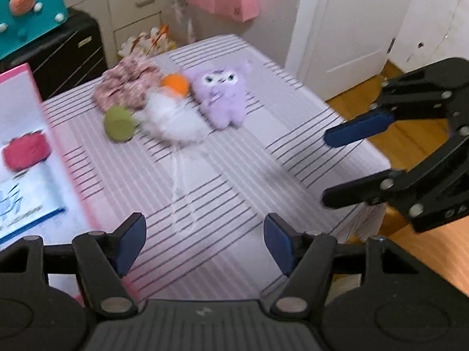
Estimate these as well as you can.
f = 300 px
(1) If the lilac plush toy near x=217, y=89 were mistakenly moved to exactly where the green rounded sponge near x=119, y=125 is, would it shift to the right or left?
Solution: left
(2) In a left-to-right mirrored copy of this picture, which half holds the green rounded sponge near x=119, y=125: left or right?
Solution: right
